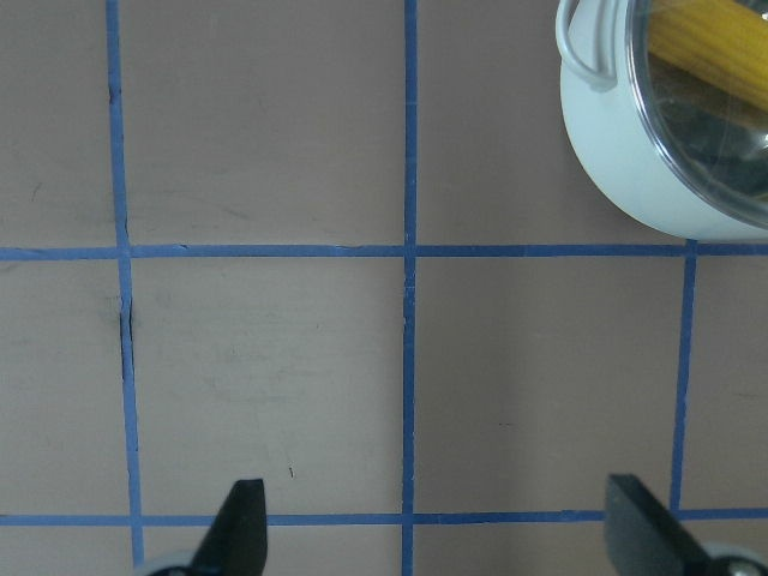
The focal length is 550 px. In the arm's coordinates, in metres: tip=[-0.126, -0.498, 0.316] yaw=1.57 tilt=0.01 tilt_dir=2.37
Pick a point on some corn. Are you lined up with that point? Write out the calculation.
Corn: at (711, 39)
Going straight down, the gripper lands at: (398, 322)
Gap right in the picture ≈ 0.209 m
Gap up in the picture ≈ 0.202 m
Picture right, in the arm's axes = (cos(yaw), sin(yaw)) = (cos(1.57), sin(1.57)) = (0.001, 1.000)
Picture up, in the arm's axes = (-sin(yaw), cos(yaw)) = (-1.000, 0.001)
Move = gap right × picture right + gap up × picture up = 0.209 × (0.001, 1.000) + 0.202 × (-1.000, 0.001) = (-0.202, 0.209) m
Goal = tip + move = (-0.126, -0.498) + (-0.202, 0.209) = (-0.328, -0.289) m
Length of the move = √((-0.202)² + 0.209²) = 0.291 m
Lined up (within 0.02 m)? 0.291 ≥ 0.02, so no
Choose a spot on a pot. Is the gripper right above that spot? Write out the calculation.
Pot: at (667, 135)
Going straight down, the gripper lands at: (398, 322)
Gap right in the picture ≈ 0.159 m
Gap up in the picture ≈ 0.131 m
Picture right, in the arm's axes = (cos(yaw), sin(yaw)) = (cos(1.57), sin(1.57)) = (0.001, 1.000)
Picture up, in the arm's axes = (-sin(yaw), cos(yaw)) = (-1.000, 0.001)
Move = gap right × picture right + gap up × picture up = 0.159 × (0.001, 1.000) + 0.131 × (-1.000, 0.001) = (-0.131, 0.159) m
Goal = tip + move = (-0.126, -0.498) + (-0.131, 0.159) = (-0.257, -0.339) m
Length of the move = √((-0.131)² + 0.159²) = 0.206 m
Lined up (within 0.02 m)? 0.206 ≥ 0.02, so no
